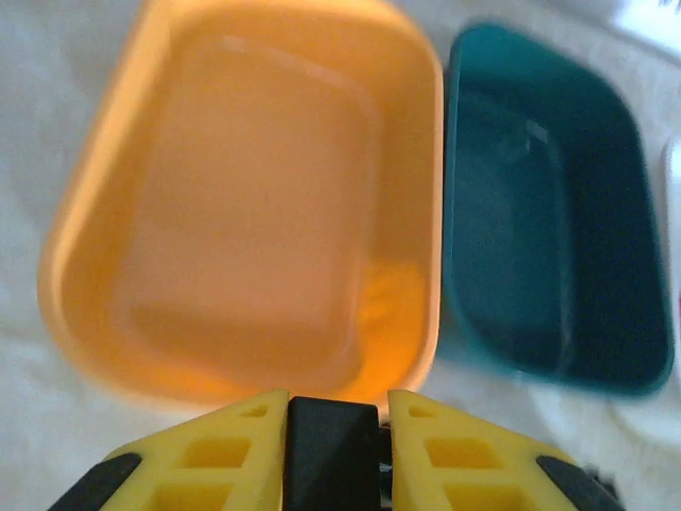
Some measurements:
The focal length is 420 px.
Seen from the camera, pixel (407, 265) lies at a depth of 22.4 cm.
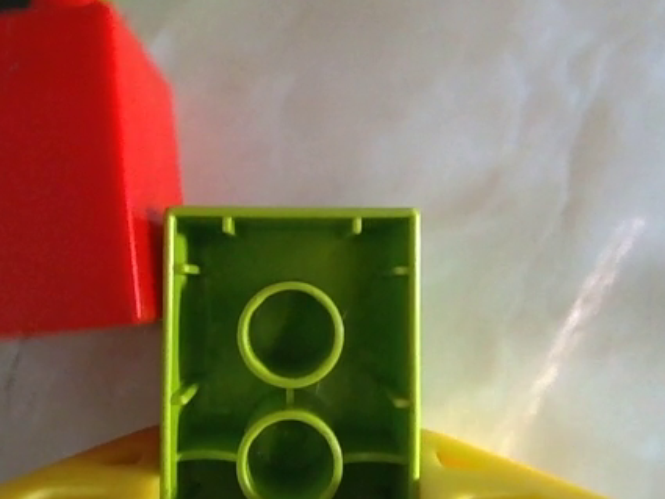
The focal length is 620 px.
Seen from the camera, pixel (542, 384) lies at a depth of 9.9 cm.
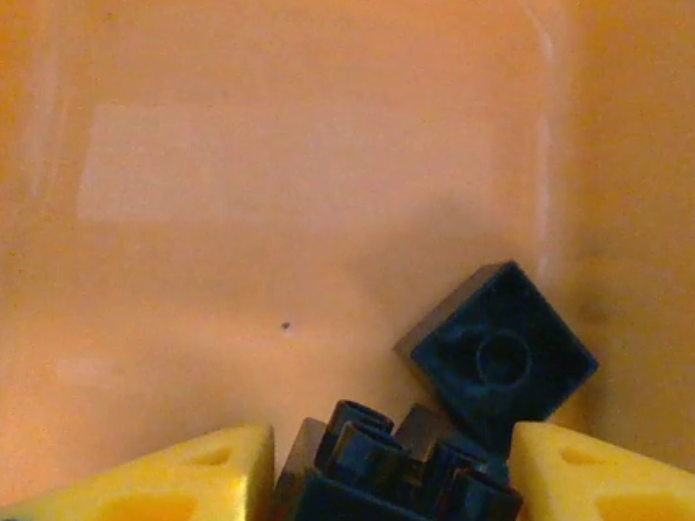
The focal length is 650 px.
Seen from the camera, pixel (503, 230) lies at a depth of 16.4 cm.
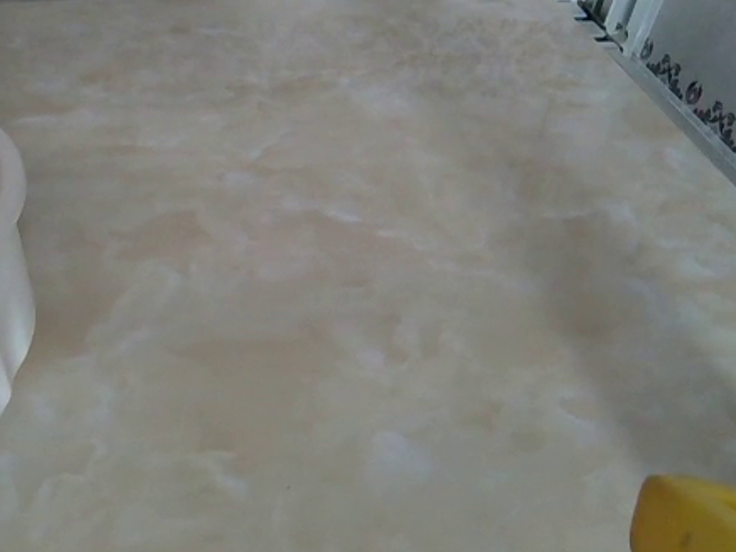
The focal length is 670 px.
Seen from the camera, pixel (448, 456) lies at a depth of 20.2 cm.
